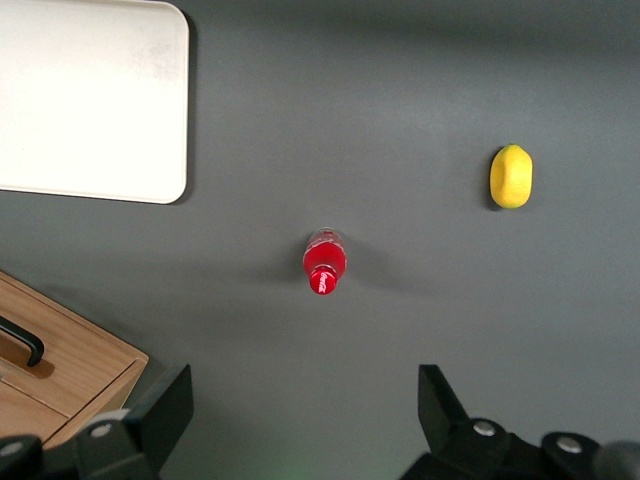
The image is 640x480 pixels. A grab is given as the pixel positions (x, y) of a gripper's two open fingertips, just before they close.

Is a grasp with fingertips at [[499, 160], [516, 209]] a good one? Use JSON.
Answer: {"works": false, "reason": "slips"}

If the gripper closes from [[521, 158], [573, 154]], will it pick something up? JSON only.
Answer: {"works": false, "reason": "finger_hits_object"}

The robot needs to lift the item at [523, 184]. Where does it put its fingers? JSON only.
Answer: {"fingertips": [[487, 202], [529, 150]]}

